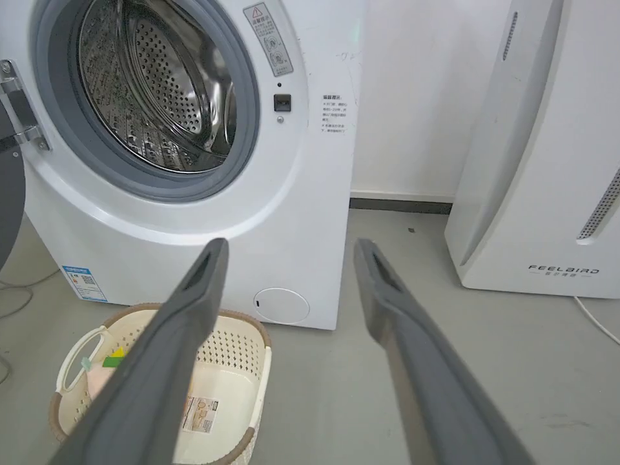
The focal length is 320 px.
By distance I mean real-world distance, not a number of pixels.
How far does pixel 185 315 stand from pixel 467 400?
65 millimetres

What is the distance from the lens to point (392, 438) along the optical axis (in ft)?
1.763

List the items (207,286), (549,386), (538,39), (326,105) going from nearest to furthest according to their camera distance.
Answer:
(207,286) < (326,105) < (538,39) < (549,386)

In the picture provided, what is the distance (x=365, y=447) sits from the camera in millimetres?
525

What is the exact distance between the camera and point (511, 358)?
656mm

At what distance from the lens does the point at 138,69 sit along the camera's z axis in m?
0.749

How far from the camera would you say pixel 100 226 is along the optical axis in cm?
55.8

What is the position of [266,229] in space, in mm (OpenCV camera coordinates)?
(-72, -5, 518)

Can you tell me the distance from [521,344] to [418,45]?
0.707 metres

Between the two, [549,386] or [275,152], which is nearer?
[275,152]

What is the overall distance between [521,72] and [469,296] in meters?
0.483

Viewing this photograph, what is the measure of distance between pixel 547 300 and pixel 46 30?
1.073 m

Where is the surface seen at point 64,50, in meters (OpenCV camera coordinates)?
(-0.359, -0.267, 0.425)

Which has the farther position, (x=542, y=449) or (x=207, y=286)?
(x=542, y=449)

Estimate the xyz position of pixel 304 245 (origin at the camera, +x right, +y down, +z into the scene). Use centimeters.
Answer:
(-1.0, 2.1, 53.1)

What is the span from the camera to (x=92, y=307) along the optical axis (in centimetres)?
73.2

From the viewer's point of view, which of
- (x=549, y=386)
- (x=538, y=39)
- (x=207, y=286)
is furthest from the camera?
(x=549, y=386)

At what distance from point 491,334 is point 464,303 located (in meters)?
0.090

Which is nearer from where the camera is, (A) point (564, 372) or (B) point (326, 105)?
(B) point (326, 105)

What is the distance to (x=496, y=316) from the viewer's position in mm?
736

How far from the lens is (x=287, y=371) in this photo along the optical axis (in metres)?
0.622

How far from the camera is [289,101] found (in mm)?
407

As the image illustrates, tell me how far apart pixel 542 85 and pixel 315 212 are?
417 mm
